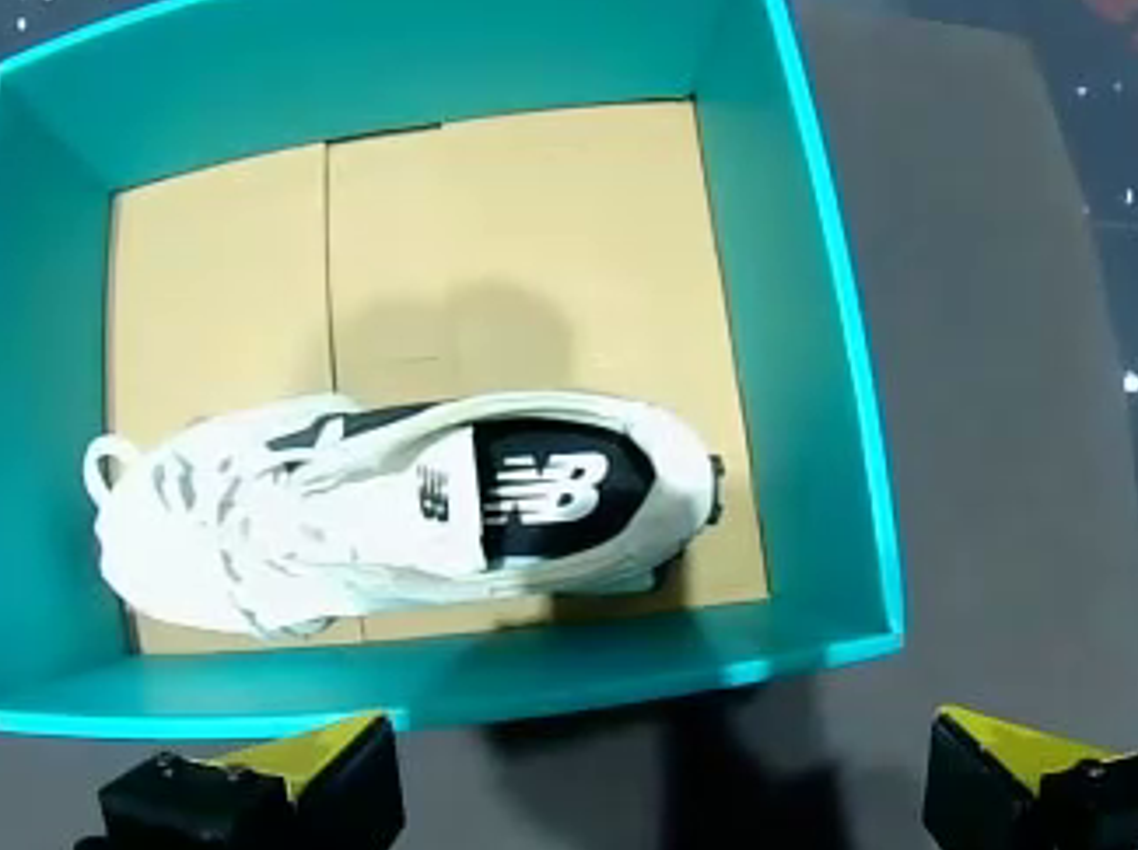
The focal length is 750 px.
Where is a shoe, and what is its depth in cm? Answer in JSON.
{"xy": [302, 512], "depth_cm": 26.5}
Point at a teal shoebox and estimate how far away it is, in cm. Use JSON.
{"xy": [474, 29], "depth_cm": 29.9}
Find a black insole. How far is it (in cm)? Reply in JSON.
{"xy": [558, 484], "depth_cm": 31.5}
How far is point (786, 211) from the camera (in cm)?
28.9
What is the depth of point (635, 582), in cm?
32.1
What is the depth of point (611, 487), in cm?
31.7
